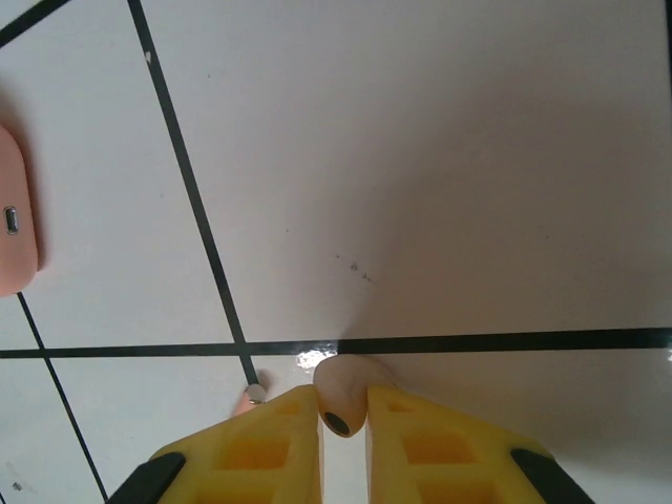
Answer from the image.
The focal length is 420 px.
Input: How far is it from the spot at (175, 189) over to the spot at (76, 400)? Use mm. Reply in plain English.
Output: A string stretched from the spot at (175, 189) to the spot at (76, 400) would measure 110 mm.
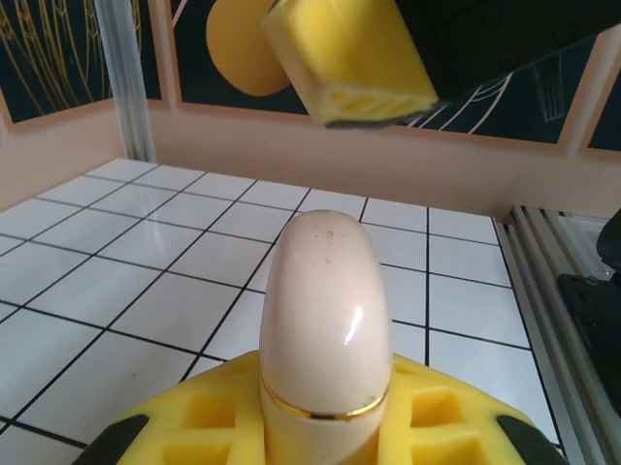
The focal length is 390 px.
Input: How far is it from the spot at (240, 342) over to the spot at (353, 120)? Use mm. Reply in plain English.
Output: A string stretched from the spot at (240, 342) to the spot at (353, 120) would measure 292 mm.
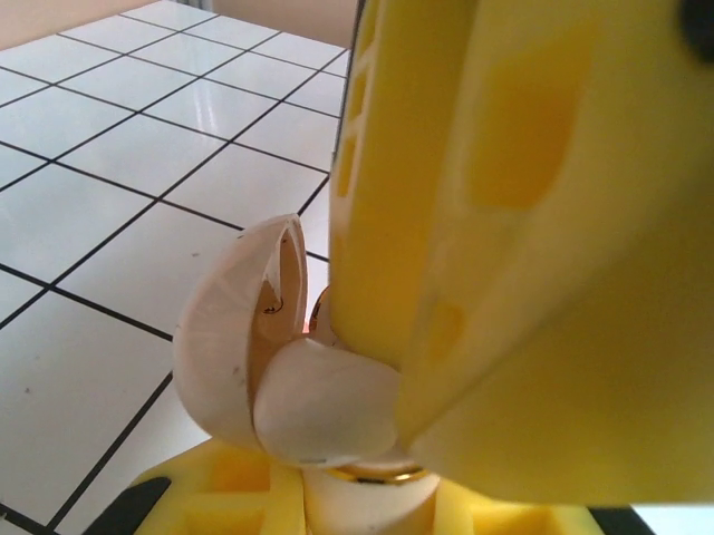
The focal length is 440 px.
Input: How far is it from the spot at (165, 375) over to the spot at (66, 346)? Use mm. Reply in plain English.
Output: A string stretched from the spot at (165, 375) to the spot at (66, 346) would measure 58 mm.
